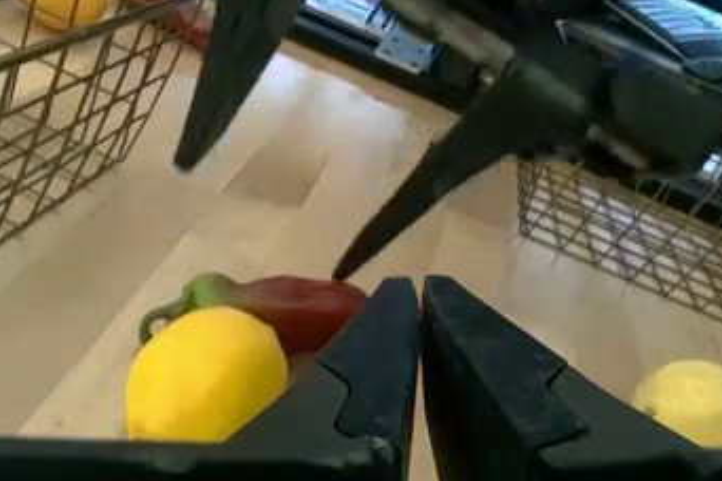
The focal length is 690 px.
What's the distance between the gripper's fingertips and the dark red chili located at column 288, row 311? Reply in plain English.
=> The separation between the fingertips and the dark red chili located at column 288, row 311 measures 19.5 cm.
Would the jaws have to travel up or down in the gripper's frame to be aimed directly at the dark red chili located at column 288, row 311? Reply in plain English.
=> To aim directly at the dark red chili located at column 288, row 311, the end effector must shift, in its own frame, down.
